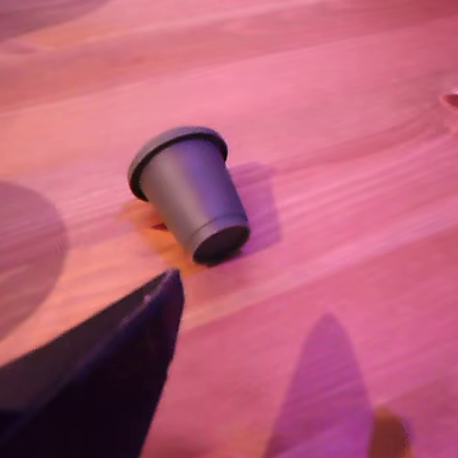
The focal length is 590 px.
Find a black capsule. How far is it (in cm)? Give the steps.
Pixel: (188, 190)
Edges: (153, 139), (247, 242)
Size in the image = √((247 − 153)² + (242 − 139)²) = 139 px
Physical size ≈ 4.7 cm
Depth = focal length × physical size / size in the image = 590 × 4.7 / 139 = 19.9 cm
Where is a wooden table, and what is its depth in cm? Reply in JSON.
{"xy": [413, 28], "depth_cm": 35.1}
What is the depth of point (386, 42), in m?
0.334
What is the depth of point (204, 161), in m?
0.202
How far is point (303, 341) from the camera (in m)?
0.183
